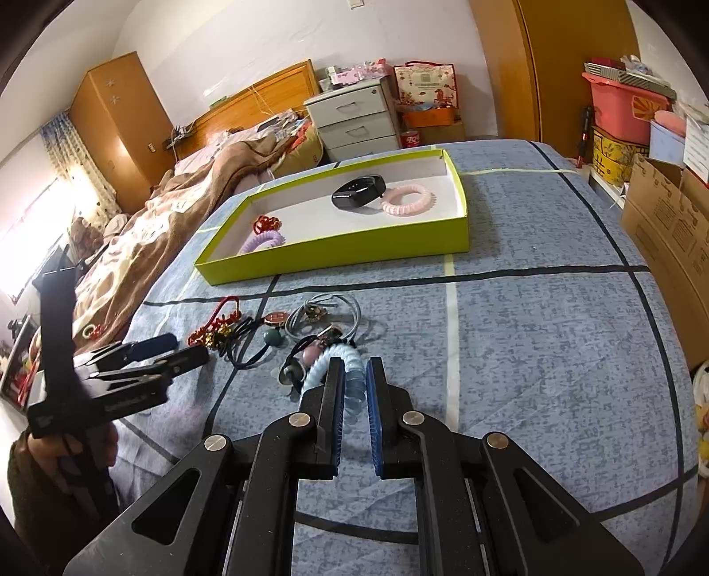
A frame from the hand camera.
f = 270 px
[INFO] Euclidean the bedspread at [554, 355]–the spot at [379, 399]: 0.113 m
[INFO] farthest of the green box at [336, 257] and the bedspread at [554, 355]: The green box
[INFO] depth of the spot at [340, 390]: 0.094 m
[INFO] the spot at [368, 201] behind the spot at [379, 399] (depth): 0.182 m
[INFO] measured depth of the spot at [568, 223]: 0.177 m
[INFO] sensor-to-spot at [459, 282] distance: 0.179 m
